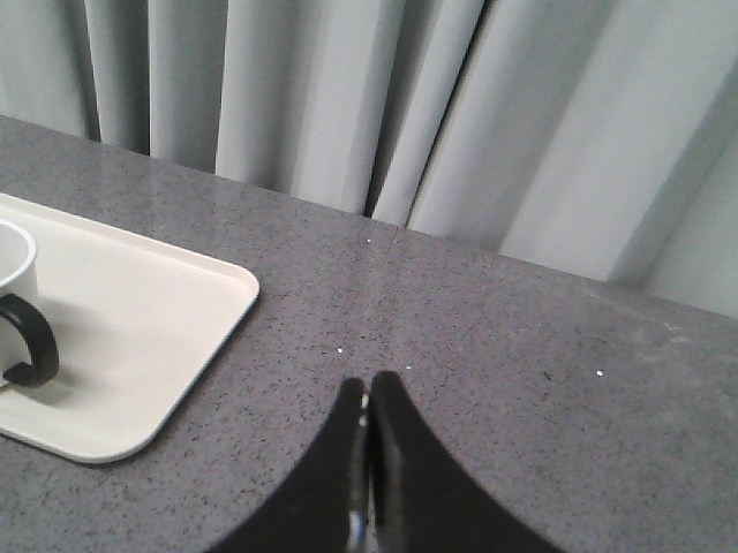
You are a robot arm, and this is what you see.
Camera distance of pixel (502, 99)? Maybe 57.5 centimeters.
What's the depth to pixel (652, 73)? It's 54.4 centimeters away.
I need to know: is pixel (331, 172) over 100 centimeters from the camera? Return a boolean. False
What distance separates pixel (619, 273) from pixel (652, 73)? About 22.2 centimeters apart.
